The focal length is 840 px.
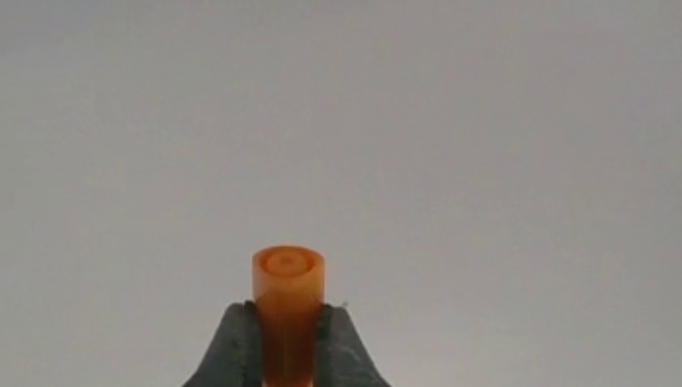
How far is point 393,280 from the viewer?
0.31 m

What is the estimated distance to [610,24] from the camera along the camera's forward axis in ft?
1.14

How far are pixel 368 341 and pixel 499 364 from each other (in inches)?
2.29

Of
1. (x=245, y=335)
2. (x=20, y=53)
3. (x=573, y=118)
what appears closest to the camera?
(x=245, y=335)

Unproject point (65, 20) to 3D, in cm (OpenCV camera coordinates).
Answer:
(-8.8, -5.5, 26.6)

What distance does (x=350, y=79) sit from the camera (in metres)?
0.30

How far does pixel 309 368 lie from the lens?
4.36 inches

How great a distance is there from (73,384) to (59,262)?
0.132ft

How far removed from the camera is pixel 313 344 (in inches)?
4.99

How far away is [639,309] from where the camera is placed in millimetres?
357

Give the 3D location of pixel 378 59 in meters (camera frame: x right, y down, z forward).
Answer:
(0.013, -0.048, 0.307)

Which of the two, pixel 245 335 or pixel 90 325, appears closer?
pixel 245 335

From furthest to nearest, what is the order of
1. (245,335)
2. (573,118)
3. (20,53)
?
(573,118) > (20,53) > (245,335)

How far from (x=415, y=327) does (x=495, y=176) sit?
66 mm

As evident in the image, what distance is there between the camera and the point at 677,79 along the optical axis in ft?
1.18

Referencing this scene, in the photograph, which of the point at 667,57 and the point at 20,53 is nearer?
the point at 20,53

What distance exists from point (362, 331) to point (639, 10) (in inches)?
6.89

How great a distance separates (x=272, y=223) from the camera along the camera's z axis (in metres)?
0.29

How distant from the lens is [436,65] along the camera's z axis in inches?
12.47

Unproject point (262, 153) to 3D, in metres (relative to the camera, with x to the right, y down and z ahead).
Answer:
(-0.028, -0.014, 0.292)

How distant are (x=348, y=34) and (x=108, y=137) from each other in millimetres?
93

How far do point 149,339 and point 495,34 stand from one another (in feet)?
0.56

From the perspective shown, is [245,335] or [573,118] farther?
[573,118]
